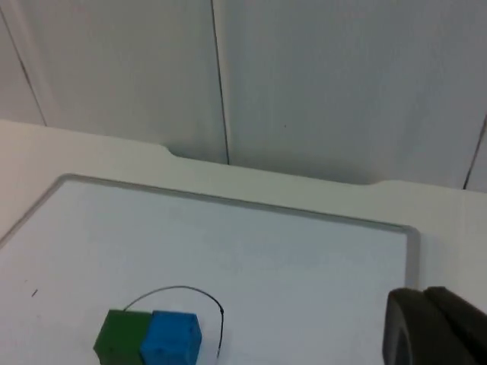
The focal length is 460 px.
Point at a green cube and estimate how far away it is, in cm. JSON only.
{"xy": [122, 334], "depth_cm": 50.1}
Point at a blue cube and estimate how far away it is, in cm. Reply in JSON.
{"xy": [171, 342], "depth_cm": 48.7}
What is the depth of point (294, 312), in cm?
56.5
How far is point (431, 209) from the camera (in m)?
0.693
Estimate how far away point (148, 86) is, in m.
0.797
